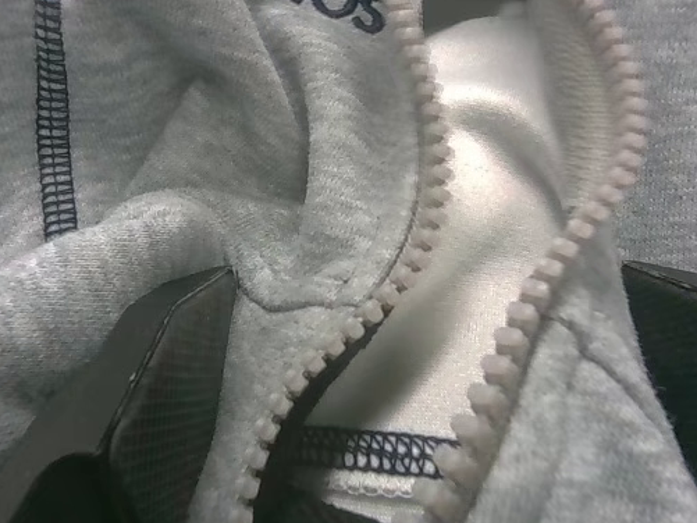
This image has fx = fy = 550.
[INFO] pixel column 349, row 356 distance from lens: 0.083 meters
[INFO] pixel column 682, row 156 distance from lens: 0.111 meters
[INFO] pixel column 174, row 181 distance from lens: 0.100 meters
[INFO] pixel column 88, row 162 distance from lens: 0.100 meters
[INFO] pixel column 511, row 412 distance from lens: 0.068 meters
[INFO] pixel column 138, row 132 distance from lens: 0.102 meters
